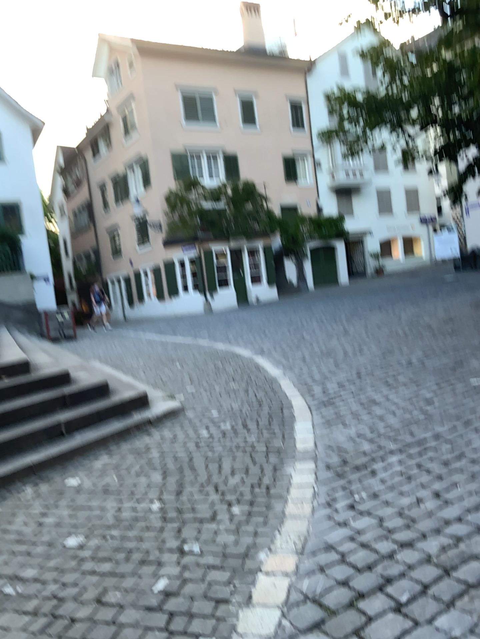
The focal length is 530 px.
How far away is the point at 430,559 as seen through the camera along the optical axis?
224 cm

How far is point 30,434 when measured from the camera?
4.21 meters

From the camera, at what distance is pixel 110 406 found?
4949 mm

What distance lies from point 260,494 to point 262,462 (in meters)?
0.53

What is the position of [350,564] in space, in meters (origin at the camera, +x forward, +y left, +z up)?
(2.29, -0.48, -1.08)

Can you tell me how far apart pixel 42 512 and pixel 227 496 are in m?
1.10

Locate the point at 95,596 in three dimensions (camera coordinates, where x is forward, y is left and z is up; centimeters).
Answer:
(224, 60, -119)

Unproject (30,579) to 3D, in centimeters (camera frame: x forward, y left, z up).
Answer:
(243, 95, -122)

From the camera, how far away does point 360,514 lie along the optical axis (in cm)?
272

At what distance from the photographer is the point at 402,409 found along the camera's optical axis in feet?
14.7

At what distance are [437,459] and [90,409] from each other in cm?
300

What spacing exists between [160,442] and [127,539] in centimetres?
154

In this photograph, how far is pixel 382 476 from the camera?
3141 millimetres

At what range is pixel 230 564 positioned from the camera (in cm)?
238

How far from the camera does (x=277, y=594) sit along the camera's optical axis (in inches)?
84.1

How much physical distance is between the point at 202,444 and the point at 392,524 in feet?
5.97

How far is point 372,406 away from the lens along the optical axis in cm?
464
